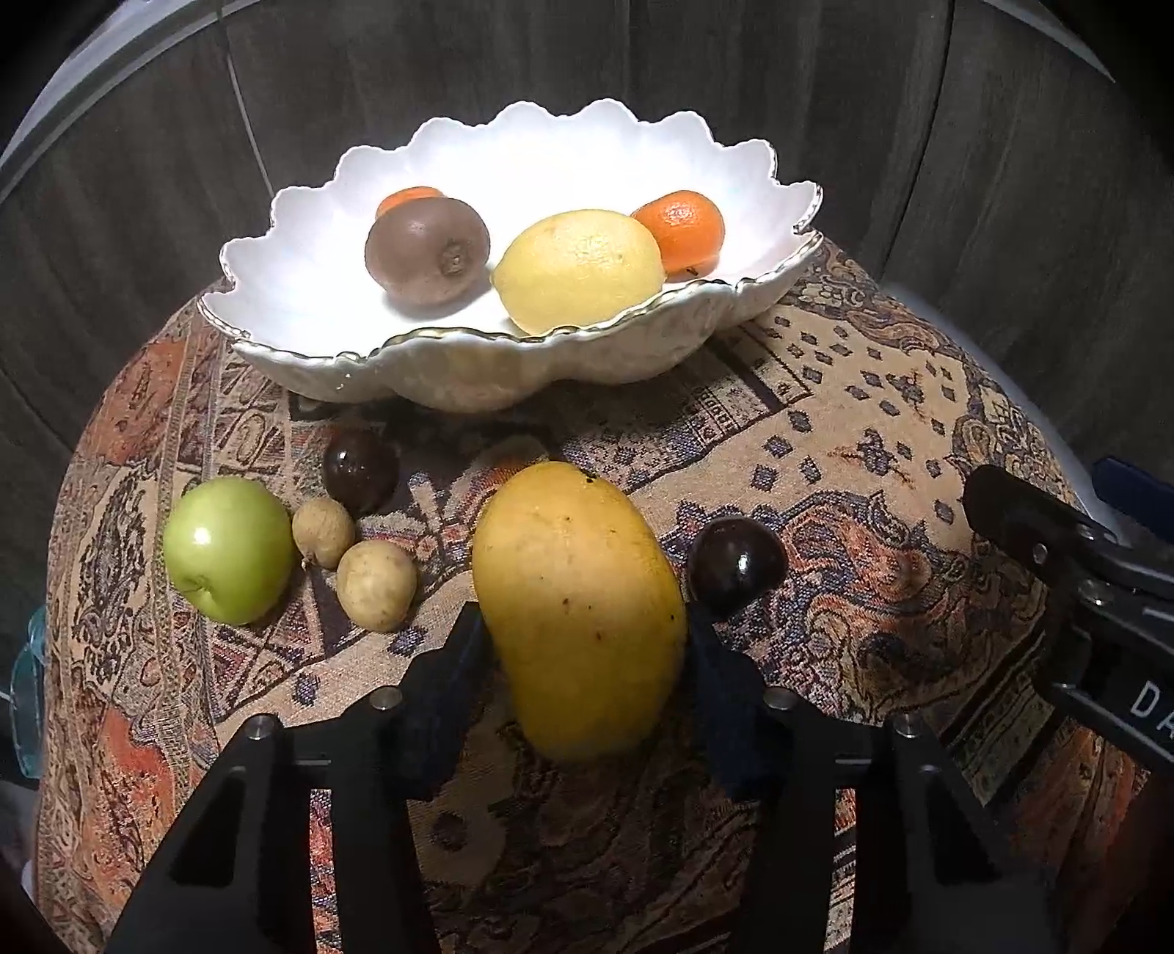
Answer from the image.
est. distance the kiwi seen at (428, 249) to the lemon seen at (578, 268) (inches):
2.9
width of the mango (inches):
1.8
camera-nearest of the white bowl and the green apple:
green apple
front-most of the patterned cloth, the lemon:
lemon
